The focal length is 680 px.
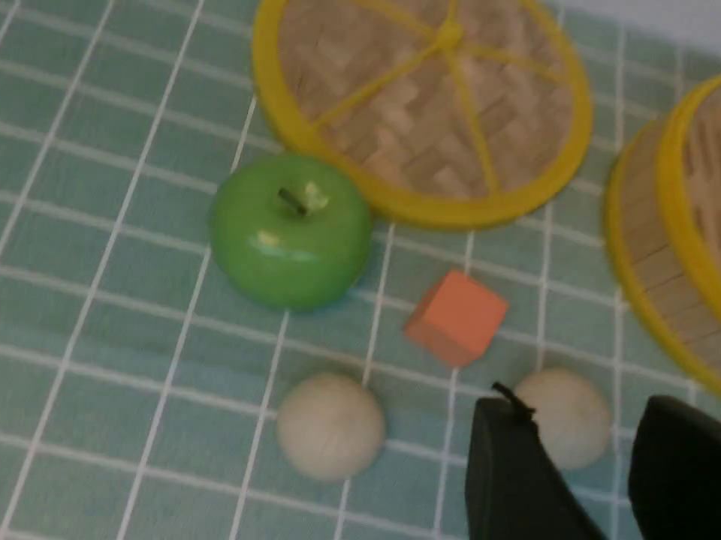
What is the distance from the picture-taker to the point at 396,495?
334 millimetres

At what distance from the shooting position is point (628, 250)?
415mm

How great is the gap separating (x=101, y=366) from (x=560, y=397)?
8.81 inches

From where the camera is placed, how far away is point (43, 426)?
0.298m

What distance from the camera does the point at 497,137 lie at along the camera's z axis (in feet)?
1.346

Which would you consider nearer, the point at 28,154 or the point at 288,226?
the point at 288,226

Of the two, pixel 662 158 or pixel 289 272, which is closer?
pixel 289 272

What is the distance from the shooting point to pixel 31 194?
338 mm

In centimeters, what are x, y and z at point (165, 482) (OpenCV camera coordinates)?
(-8.9, 9.7, 30.5)

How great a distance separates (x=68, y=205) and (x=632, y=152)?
1.123 feet

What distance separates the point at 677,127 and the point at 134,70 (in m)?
0.312

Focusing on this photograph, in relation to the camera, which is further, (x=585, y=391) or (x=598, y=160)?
(x=598, y=160)

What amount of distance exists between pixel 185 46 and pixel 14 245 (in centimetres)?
15.9

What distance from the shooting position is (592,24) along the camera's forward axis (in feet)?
1.696

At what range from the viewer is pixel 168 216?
1.166 feet

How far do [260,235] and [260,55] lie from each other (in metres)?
0.149

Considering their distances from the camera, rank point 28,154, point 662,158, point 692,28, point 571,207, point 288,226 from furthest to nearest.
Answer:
point 692,28 → point 571,207 → point 662,158 → point 28,154 → point 288,226

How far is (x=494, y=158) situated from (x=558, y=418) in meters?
0.155

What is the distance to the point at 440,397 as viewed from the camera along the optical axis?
0.360 meters

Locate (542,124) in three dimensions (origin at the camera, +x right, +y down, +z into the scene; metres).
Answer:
(0.112, -0.090, 0.430)

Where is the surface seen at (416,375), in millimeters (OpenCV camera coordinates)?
(30, 56, 361)

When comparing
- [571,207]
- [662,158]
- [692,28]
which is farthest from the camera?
[692,28]

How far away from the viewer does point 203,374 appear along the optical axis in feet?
1.076
